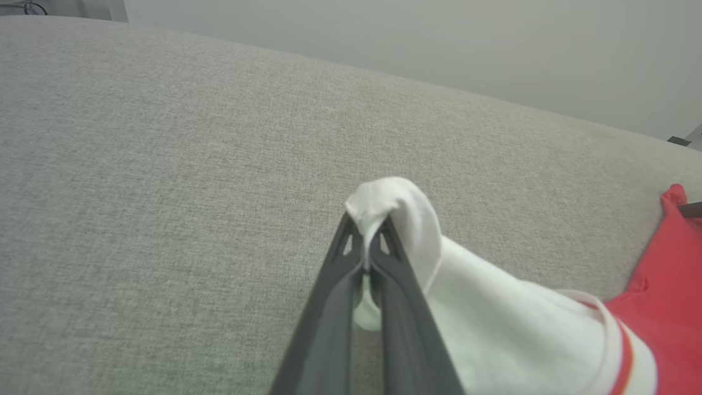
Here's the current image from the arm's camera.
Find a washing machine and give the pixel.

can't see any washing machine

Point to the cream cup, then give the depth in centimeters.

not visible

Q: distance between the spot at pixel <621, 143> and the spot at pixel <551, 256>? (in centimeters) Number only.

28.4

Compare the depth of the spot at pixel <670, 289> and the spot at pixel <178, 334>. Which is farther?

spot at pixel <670, 289>

At which pixel can you see the pale wall, and how far away, in centimeters?

<455, 29>, 51.1 cm

